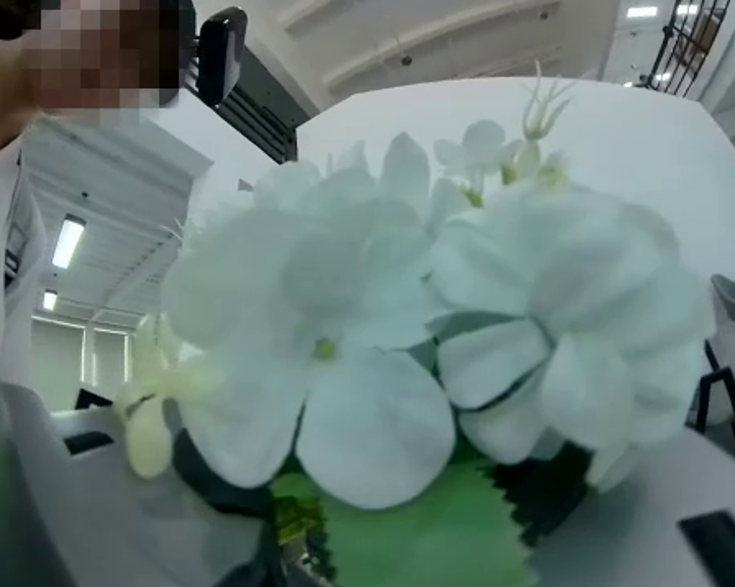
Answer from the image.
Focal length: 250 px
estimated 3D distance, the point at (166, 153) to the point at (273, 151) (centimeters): 135
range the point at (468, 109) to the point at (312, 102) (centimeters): 289
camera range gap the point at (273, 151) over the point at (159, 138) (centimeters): 126
